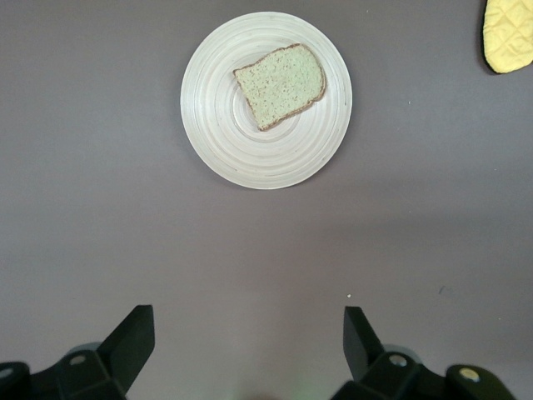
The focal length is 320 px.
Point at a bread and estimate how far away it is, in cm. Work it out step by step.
Position in the image: (281, 83)
Edges: (247, 101), (320, 65)
Apparent size = √((320 - 247)² + (101 - 65)²) = 81 px
Physical size ≈ 14.1 cm
Depth = focal length × physical size / apparent size = 320 × 14.1 / 81 = 55.7 cm
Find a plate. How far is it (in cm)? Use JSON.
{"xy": [251, 153], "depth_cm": 61.0}
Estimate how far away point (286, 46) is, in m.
0.563
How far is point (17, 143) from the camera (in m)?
0.628
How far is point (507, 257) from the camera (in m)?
0.642
